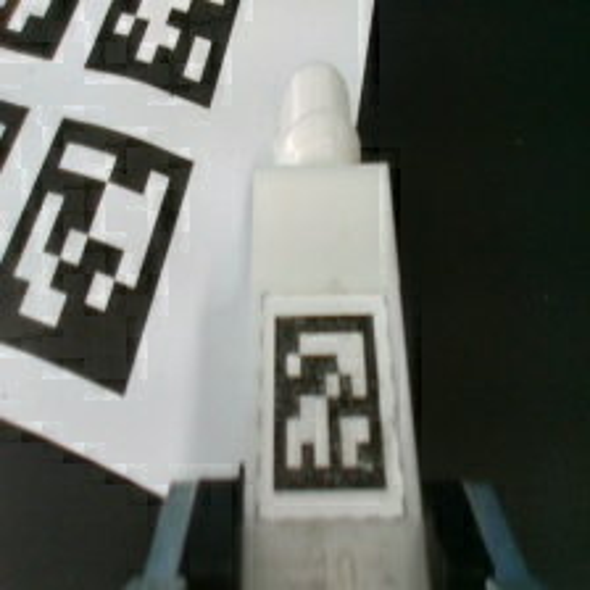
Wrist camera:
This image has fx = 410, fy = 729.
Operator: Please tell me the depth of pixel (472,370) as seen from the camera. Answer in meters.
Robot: About 0.11 m
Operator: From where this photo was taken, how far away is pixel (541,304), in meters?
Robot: About 0.12 m
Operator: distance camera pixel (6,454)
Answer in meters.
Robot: About 0.11 m
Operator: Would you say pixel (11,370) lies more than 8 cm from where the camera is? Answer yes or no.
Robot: Yes
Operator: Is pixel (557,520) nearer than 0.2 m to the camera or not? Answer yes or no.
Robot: Yes
